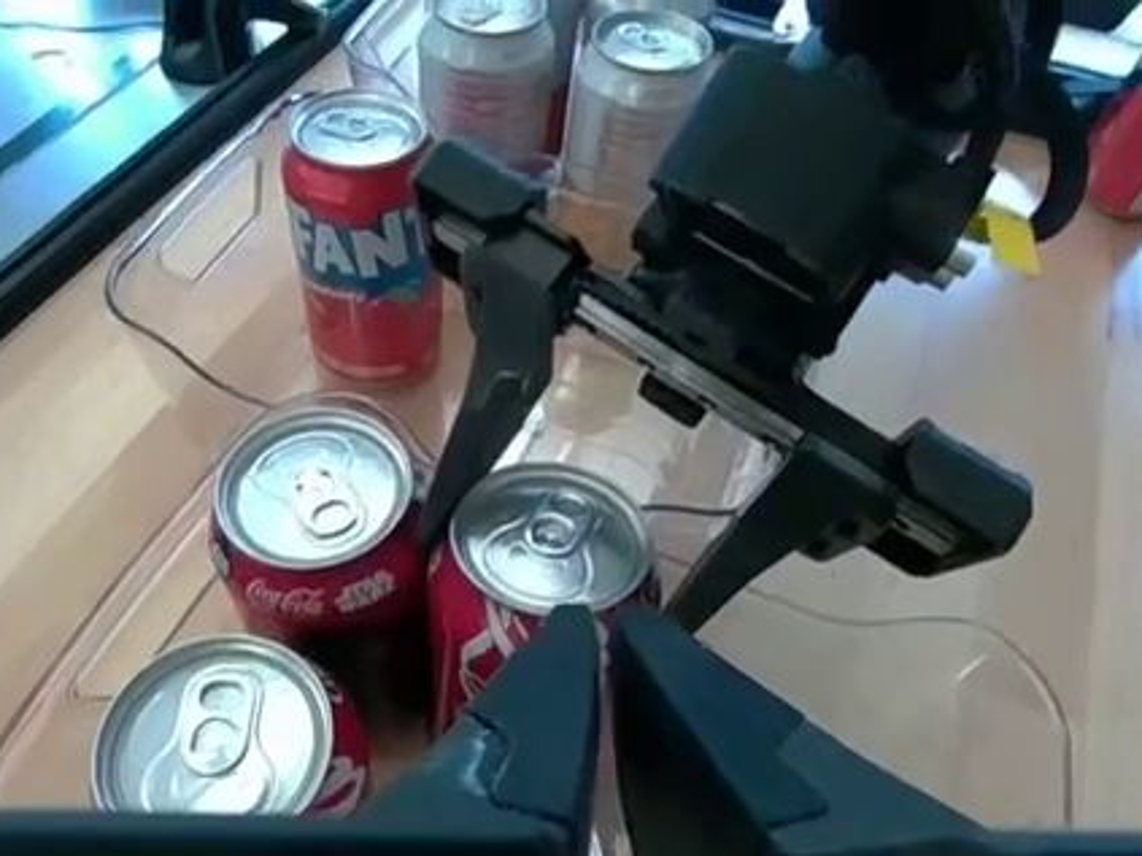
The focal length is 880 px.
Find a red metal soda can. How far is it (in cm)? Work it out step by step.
Position in the image: (549, 544)
Opposite edges: (431, 623), (635, 507)
Size in pixels = √((635 - 431)² + (623 - 507)²) = 235 px
Physical size ≈ 6.3 cm
Distance from the camera = focal length · physical size / size in pixels = 880 · 6.3 / 235 = 23.6 cm
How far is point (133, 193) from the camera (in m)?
0.492
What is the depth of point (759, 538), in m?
0.219
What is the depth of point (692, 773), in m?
0.070
